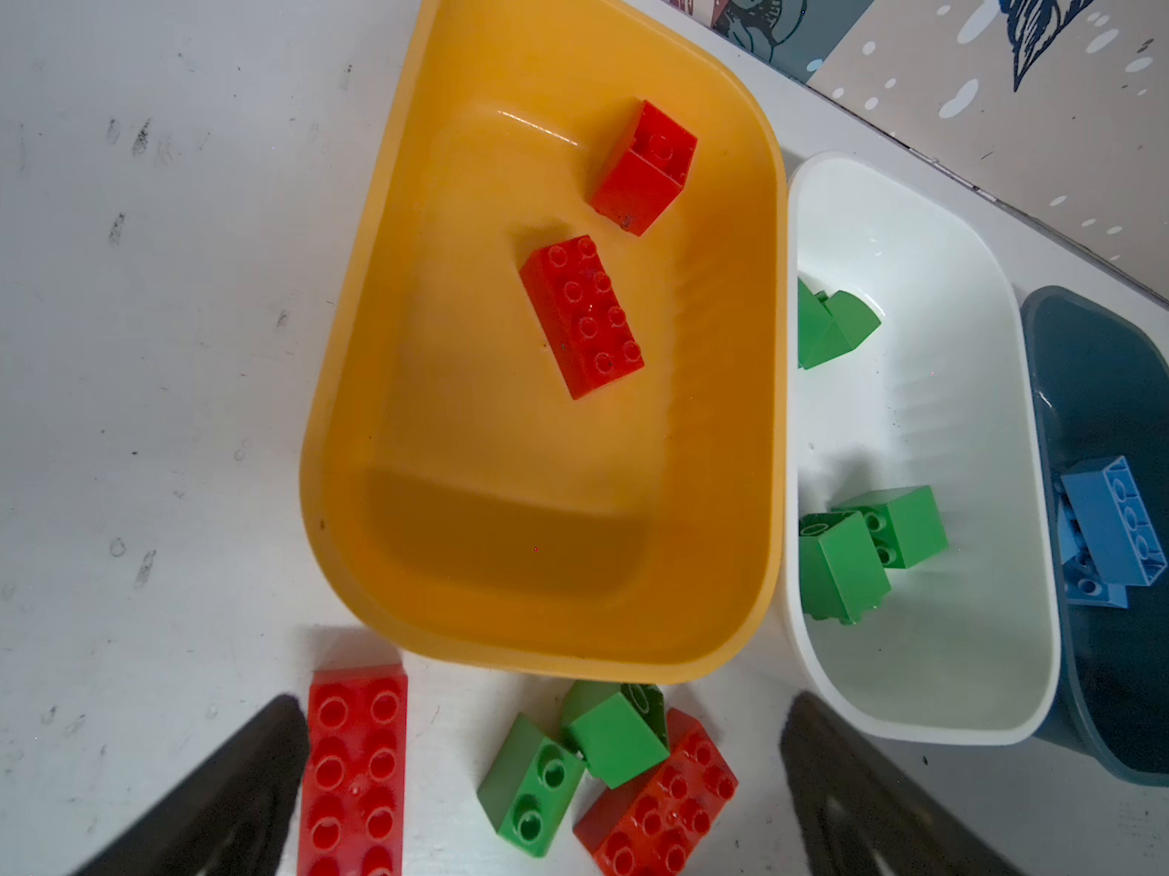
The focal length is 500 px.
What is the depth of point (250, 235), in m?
0.201
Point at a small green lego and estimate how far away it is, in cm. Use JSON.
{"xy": [842, 573], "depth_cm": 23.2}
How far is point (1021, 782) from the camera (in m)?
0.295
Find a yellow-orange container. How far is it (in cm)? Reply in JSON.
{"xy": [532, 530], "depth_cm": 21.6}
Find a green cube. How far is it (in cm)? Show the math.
Location: (532, 779)
Edges: (491, 766), (567, 806)
Span in pixels = sqrt((567 - 491)^2 + (806 - 766)^2) = 86 px
True span: about 3.1 cm
Distance = focal length * true span / span in pixels = 500 * 3.1 / 86 = 18.0 cm
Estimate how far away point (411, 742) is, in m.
0.187
